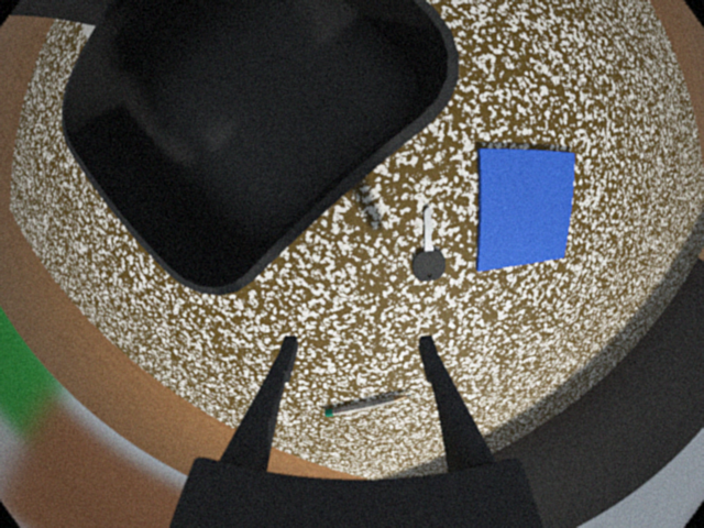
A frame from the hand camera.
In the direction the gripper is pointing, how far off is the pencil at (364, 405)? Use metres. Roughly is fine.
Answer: In the pointing direction, the distance still to close between the jaws and the pencil at (364, 405) is 0.05 m.
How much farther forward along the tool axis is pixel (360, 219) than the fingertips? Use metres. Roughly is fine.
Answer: In the gripper's forward direction, the gap from the tips to pixel (360, 219) measures 0.05 m.
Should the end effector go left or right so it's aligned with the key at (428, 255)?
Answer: To bring the tool in line with the key at (428, 255), nudge it right.
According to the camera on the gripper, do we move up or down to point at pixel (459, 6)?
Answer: Going by the hand-eye camera, the hand must shift toward pixel (459, 6) up.
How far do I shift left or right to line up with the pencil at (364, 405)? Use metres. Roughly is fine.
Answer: The arm's lateral step to align the jaws with the pencil at (364, 405) is 0.01 m to the right.
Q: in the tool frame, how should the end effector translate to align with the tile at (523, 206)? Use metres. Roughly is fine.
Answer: Lining the jaws up with the tile at (523, 206) requires a translation of 0.12 m to the right and 0.08 m up.
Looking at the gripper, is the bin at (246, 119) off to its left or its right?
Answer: The bin at (246, 119) lies to the gripper's left.
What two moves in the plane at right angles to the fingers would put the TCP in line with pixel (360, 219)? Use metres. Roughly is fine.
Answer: Getting the TCP in line with pixel (360, 219) takes 0.00 m to the right and 0.06 m up.
